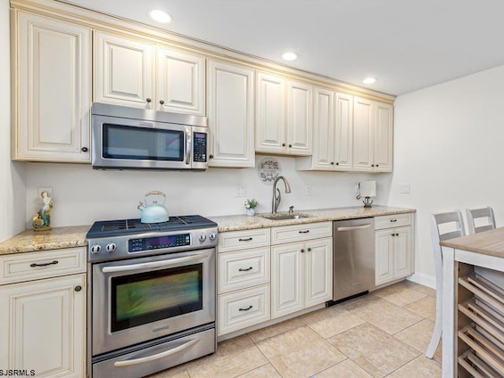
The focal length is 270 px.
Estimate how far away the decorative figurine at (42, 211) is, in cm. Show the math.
Endpoints: (45, 190), (40, 230)
Physical size ~ 27.9 cm
Size in pixels = sqrt((45 - 40)**2 + (230 - 190)**2) = 40 px
Depth = focal length * physical size / size in pixels = 270 * 27.9 / 40 = 188.3 cm
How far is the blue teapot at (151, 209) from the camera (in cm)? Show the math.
Endpoints: (153, 190), (153, 223)
Physical size ~ 24.9 cm
Size in pixels = 223 - 190 = 33 px
Depth = focal length * physical size / size in pixels = 270 * 24.9 / 33 = 203.7 cm
